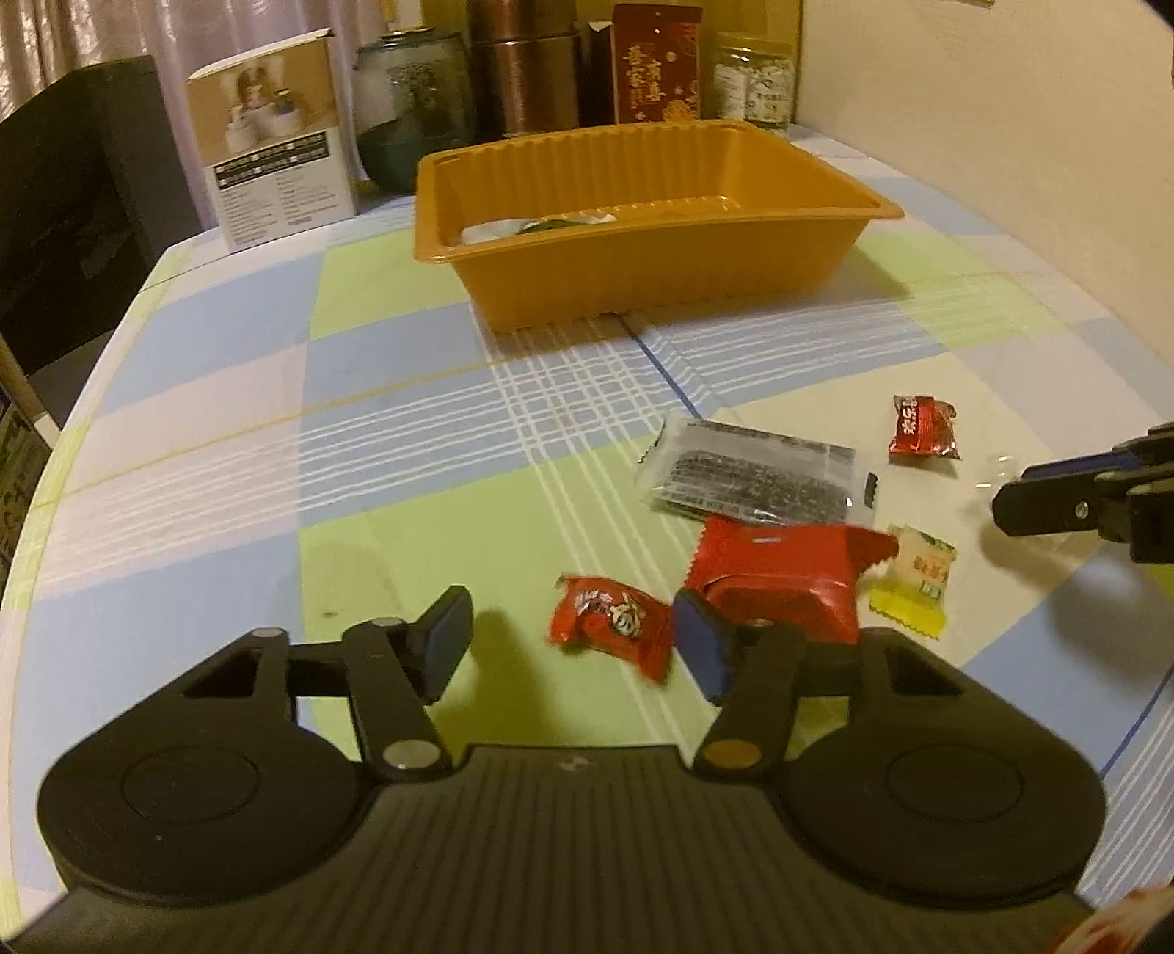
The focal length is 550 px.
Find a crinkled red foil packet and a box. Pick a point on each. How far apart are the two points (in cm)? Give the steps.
Crinkled red foil packet: at (605, 614), depth ≈ 15.6 cm
Box: at (263, 111), depth ≈ 33.9 cm
Gap across the image ≈ 44.1 cm
Depth gap = 33.9 − 15.6 = 18.3 cm
Total distance = √(gap across the image² + depth gap²) = √(44.1² + 18.3²) = 47.7 cm
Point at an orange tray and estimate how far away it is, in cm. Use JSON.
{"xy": [695, 240], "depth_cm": 25.3}
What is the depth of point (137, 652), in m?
0.158
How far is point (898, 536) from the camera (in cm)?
17.5
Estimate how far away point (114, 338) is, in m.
0.339
